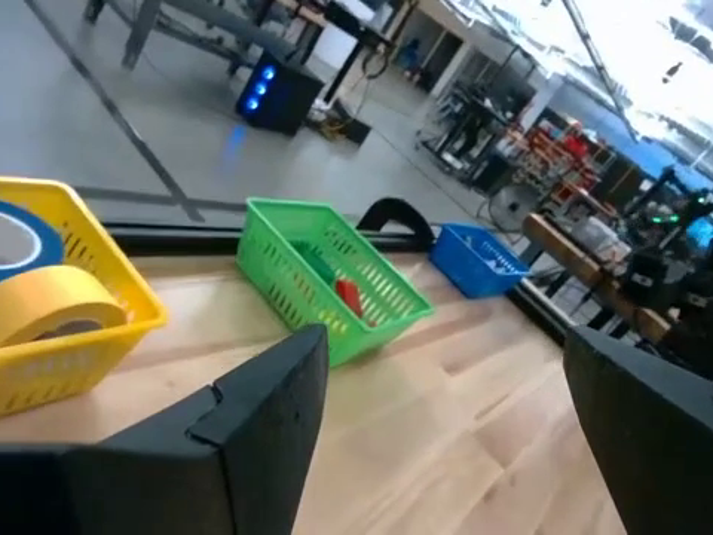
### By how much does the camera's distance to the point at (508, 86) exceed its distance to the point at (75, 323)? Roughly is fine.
Estimated 377 cm.

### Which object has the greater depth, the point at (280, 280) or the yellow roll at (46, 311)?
the point at (280, 280)

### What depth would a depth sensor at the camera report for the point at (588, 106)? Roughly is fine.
The camera is 378 cm from the point at (588, 106).

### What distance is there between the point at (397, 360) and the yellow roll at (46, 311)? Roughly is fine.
Roughly 27 cm in a straight line.

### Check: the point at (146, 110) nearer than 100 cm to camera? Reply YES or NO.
NO

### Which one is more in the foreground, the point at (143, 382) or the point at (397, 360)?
The point at (143, 382) is nearer.

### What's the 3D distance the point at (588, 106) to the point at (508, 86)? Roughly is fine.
Around 68 cm.

